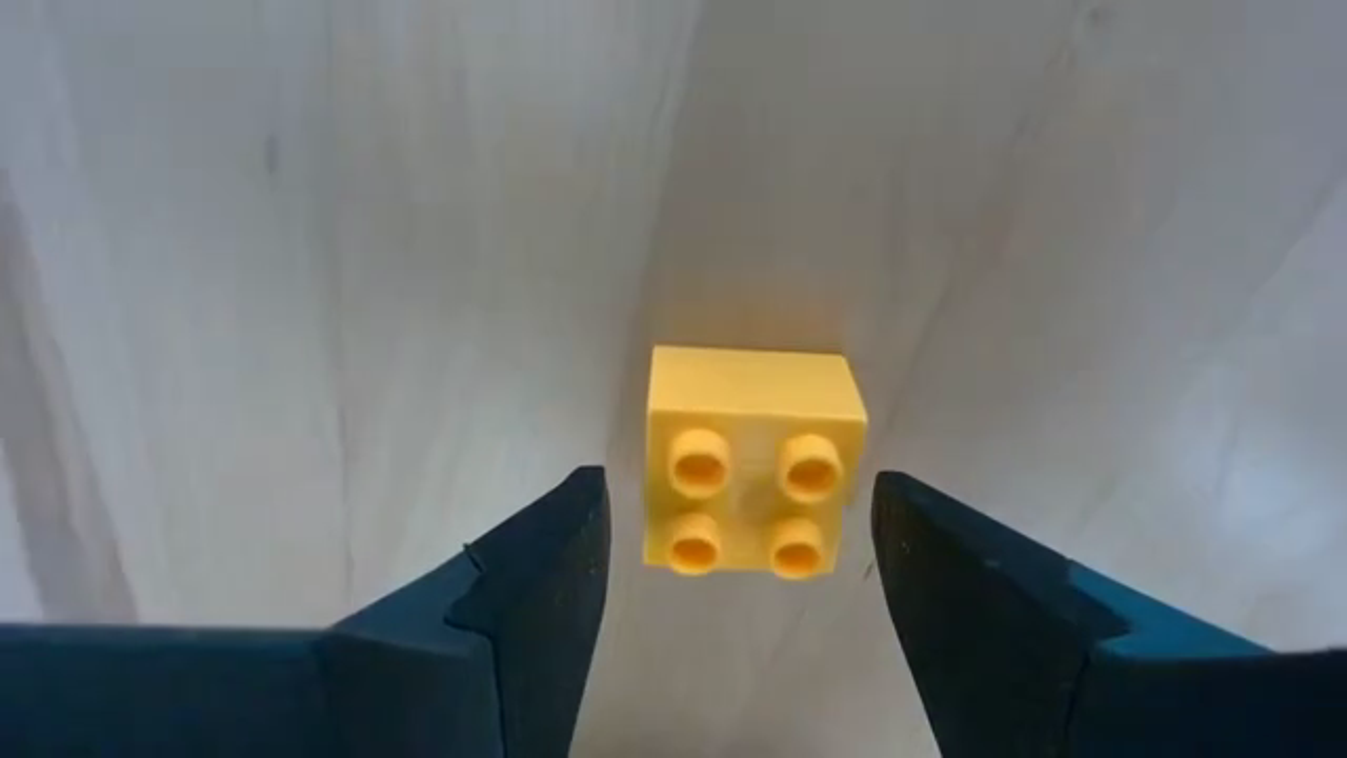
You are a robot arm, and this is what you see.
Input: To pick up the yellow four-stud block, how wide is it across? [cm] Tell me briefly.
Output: About 3.1 cm.
